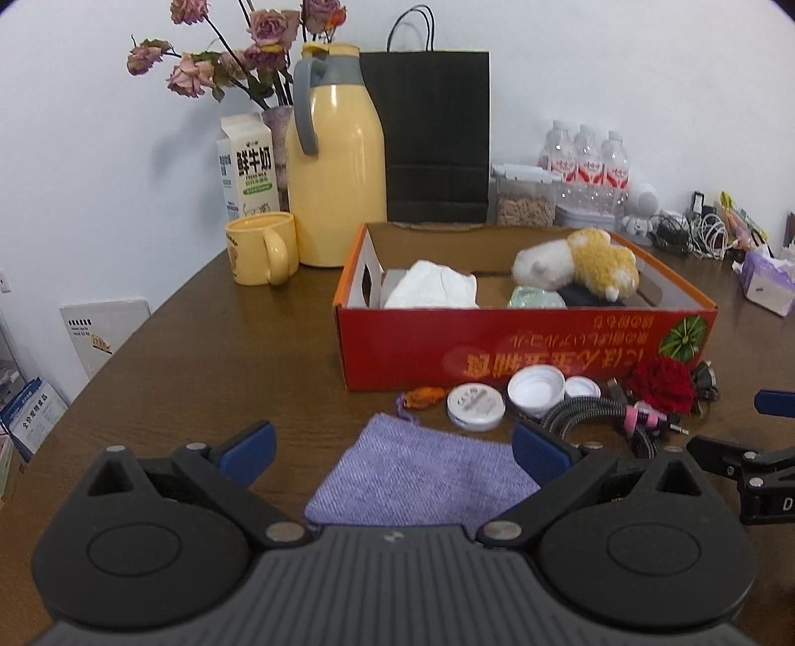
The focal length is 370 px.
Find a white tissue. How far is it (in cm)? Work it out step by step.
Position in the image: (426, 285)
Edges: (397, 284), (476, 284)
Size in pixels = 476 - 397 = 79 px
Physical size ≈ 6.8 cm
Distance = focal length · physical size / size in pixels = 370 · 6.8 / 79 = 31.8 cm
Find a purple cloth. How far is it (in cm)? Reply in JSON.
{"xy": [404, 474], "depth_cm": 19.7}
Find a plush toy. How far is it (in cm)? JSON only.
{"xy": [586, 259], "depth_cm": 32.9}
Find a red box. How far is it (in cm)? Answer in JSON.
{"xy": [387, 348], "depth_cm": 25.1}
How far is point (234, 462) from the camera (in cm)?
10.6
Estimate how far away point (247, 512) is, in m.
0.064
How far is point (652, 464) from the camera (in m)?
0.075
